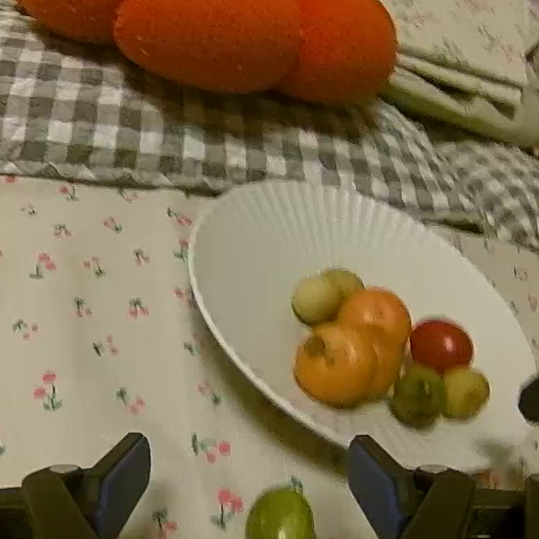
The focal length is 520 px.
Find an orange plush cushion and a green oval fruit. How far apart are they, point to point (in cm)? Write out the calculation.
Orange plush cushion: at (215, 18), depth ≈ 29.0 cm
Green oval fruit: at (281, 537), depth ≈ 18.1 cm
Difference in the image plane ≈ 27.8 cm
Depth difference = 29.0 - 18.1 = 10.9 cm
Distance = sqrt(difference in the image plane^2 + depth difference^2) = sqrt(27.8^2 + 10.9^2) = 29.9 cm
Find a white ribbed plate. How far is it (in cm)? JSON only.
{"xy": [262, 237], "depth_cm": 29.7}
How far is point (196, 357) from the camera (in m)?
0.25
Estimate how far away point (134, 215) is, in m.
0.31
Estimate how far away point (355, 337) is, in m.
0.22
